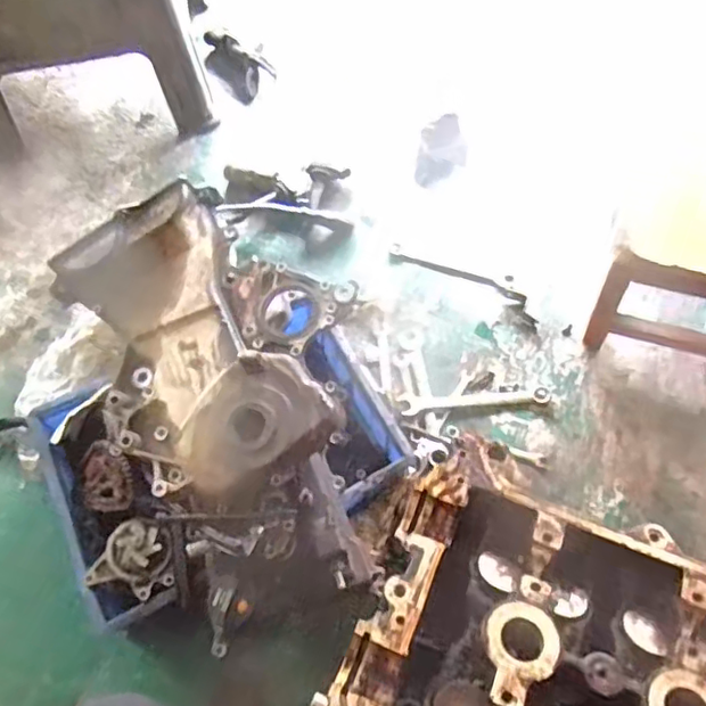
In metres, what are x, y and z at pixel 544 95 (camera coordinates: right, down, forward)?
(0.398, -0.535, 1.400)

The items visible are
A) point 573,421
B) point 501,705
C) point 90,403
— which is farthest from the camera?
point 573,421

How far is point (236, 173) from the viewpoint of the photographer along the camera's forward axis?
1.201 metres

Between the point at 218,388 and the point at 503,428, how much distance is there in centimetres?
43.5

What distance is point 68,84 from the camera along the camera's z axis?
4.514ft

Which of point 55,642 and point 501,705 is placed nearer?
point 501,705

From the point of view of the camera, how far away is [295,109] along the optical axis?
1336mm

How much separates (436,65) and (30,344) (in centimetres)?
96.4

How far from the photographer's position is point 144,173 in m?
1.273

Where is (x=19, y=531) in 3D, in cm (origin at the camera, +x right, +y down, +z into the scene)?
(-45.8, 24.5, 92.9)

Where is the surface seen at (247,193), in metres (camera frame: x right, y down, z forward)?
(-0.188, -0.285, 1.205)

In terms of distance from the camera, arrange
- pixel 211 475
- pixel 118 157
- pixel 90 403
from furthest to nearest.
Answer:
pixel 118 157 > pixel 90 403 > pixel 211 475

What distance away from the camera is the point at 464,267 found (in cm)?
112.4

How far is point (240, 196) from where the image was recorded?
3.949ft

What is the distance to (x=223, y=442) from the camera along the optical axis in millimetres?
775

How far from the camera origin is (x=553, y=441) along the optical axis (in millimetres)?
979

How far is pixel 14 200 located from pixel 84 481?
65.9 centimetres

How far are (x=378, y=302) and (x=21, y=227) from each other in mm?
661

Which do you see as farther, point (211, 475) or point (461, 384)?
point (461, 384)

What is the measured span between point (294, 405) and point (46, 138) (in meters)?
0.891

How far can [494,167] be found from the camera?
124.4 centimetres

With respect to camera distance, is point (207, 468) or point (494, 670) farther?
point (207, 468)

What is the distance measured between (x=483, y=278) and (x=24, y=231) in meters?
0.807
